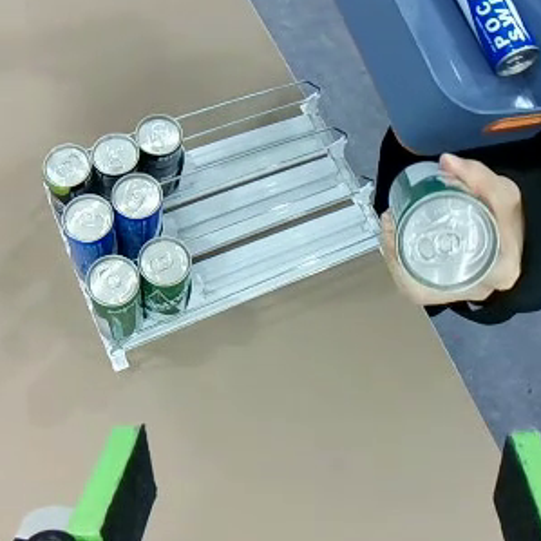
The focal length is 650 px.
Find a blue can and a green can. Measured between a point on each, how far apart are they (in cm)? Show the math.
Blue can: pixel (489, 11), depth ≈ 60.2 cm
Green can: pixel (111, 279), depth ≈ 59.8 cm
Gap across the image ≈ 45.5 cm
Depth gap = 60.2 − 59.8 = 0.4 cm
Distance = √(gap across the image² + depth gap²) = √(45.5² + 0.4²) = 45.5 cm
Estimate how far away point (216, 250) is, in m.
0.781
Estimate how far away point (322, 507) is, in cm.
69.6
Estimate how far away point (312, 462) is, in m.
0.713
